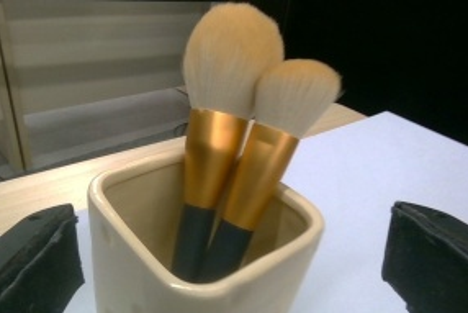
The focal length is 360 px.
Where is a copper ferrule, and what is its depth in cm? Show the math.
Location: (216, 128)
Edges: (201, 207), (220, 112)
Size in the image = sqrt((220 - 201)**2 + (207 - 112)**2) = 97 px
True size ~ 4.5 cm
Distance = focal length * true size / size in the image = 360 * 4.5 / 97 = 16.7 cm
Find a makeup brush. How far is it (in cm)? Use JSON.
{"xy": [298, 86], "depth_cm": 14.8}
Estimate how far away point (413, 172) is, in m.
0.427
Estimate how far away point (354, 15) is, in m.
1.101
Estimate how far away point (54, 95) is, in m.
1.364
